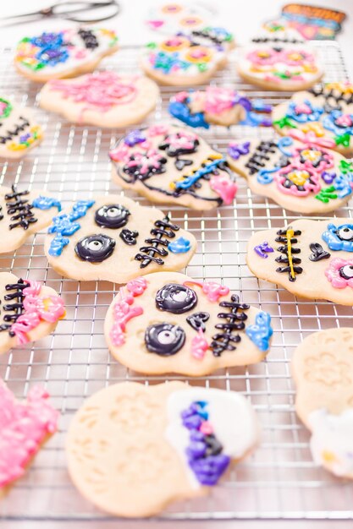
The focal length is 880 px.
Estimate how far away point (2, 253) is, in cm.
52.4
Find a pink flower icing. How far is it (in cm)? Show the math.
Pixel: (126, 309)
Endpoints: (113, 344), (139, 277)
Size in the image = sqrt((139 - 113)**2 + (344 - 277)**2) = 72 px
Real size ~ 3.9 cm
Distance from the camera = focal length * real size / size in the image = 880 * 3.9 / 72 = 47.7 cm
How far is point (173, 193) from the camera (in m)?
0.547
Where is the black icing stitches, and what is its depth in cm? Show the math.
Pixel: (229, 326)
Endpoints: (218, 356), (238, 296)
Size in the image = sqrt((238 - 218)**2 + (356 - 296)**2) = 63 px
Real size ~ 3.4 cm
Distance from the camera = focal length * real size / size in the image = 880 * 3.4 / 63 = 47.5 cm
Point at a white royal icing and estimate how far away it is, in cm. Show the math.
Pixel: (220, 417)
Endpoints: (168, 418), (258, 426)
Size in the image = sqrt((258 - 168)**2 + (426 - 418)**2) = 90 px
Real size ~ 4.4 cm
Distance from the camera = focal length * real size / size in the image = 880 * 4.4 / 90 = 43.0 cm
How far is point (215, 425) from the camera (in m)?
0.430
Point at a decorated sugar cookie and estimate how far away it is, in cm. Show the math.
Pixel: (156, 444)
Endpoints: (68, 464), (257, 422)
Size in the image = sqrt((257 - 68)**2 + (464 - 422)**2) = 194 px
Real size ~ 9.3 cm
Distance from the camera = focal length * real size / size in the image = 880 * 9.3 / 194 = 42.2 cm
